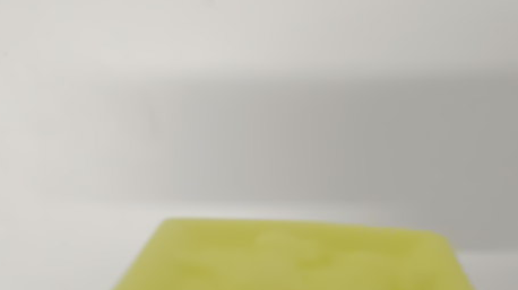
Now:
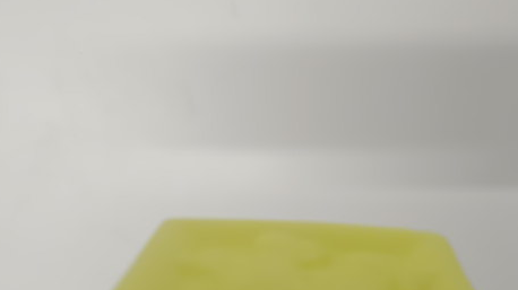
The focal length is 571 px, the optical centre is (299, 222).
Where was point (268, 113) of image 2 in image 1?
[258, 133]
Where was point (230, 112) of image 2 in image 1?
[207, 132]
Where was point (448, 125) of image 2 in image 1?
[497, 149]
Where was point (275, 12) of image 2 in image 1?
out of view
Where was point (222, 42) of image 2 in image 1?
[195, 39]
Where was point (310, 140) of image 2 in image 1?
[313, 169]
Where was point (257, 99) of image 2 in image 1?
[243, 116]
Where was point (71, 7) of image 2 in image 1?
out of view
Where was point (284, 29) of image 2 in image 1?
[278, 22]
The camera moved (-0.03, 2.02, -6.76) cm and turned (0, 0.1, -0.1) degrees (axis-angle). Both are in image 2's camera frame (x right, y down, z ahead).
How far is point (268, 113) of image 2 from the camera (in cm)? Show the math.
Match in image 1: (258, 133)
Lens distortion: small
Corrected for the turn = (258, 133) rotated by (0, -0.1, 0.1) degrees = (257, 133)
Parallax in y = 133 - 113 = 20 px
Pixels from centre = 133 - 222 = -89 px
Depth = (focal length * move down - pixels from centre * move ahead) / parallax = (571 * 2.02 - (-89) * (-6.76)) / 20 = (1153.42 - 601.64) / 20 = 551.78 / 20 = 27.6 cm
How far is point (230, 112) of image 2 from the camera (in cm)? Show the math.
Match in image 1: (207, 132)
Lens distortion: small
Corrected for the turn = (207, 132) rotated by (0, -0.1, 0.1) degrees = (206, 132)
Parallax in x = 206 - 230 = -24 px
Pixels from centre = 206 - 299 = -93 px
Depth = (focal length * move right - pixels from centre * move ahead) / parallax = (571 * (-0.03) - (-93) * (-6.76)) / (-24) = (-17.13 - 628.68) / (-24) = -645.81 / (-24) = 26.9 cm
